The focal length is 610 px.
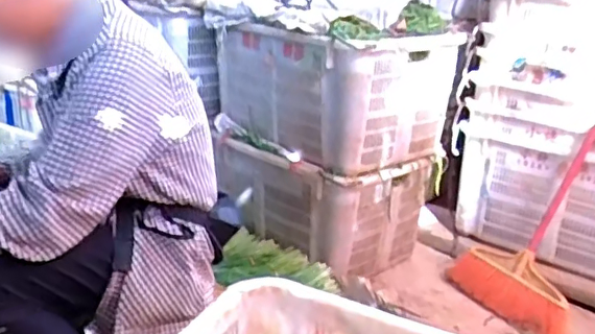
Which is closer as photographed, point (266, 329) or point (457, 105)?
point (266, 329)

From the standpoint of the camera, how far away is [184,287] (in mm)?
1055

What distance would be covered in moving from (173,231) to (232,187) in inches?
29.98

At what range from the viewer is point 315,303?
983mm

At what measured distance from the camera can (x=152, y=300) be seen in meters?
1.022

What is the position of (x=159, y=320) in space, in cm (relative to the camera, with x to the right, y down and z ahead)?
(-23.4, 26.1, 103.3)

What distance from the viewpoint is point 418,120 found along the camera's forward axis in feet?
5.262

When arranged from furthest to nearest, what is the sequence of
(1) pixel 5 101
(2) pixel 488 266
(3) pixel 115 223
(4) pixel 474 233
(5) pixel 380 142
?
(1) pixel 5 101
(4) pixel 474 233
(2) pixel 488 266
(5) pixel 380 142
(3) pixel 115 223

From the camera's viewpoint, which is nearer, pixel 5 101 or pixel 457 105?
pixel 457 105

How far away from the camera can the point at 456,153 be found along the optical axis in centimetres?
185.7

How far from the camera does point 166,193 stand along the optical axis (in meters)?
1.050

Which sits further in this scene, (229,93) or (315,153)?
(229,93)

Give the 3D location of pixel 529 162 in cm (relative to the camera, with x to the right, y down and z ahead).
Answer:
(64.3, -1.3, 168.9)

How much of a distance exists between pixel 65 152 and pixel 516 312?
120.0 cm

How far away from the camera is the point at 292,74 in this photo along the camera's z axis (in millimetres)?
1547

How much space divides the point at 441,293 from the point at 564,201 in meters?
0.414

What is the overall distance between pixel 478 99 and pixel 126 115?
116.7 centimetres

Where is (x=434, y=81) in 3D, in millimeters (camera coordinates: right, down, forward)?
(358, -222, 1590)

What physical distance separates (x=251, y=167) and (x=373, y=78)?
48.7 centimetres

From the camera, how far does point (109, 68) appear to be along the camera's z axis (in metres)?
0.911

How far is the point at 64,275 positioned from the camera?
3.082ft

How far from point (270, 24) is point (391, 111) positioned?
1.220 ft

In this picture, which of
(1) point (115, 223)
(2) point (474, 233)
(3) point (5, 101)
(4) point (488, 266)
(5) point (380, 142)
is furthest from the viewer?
(3) point (5, 101)
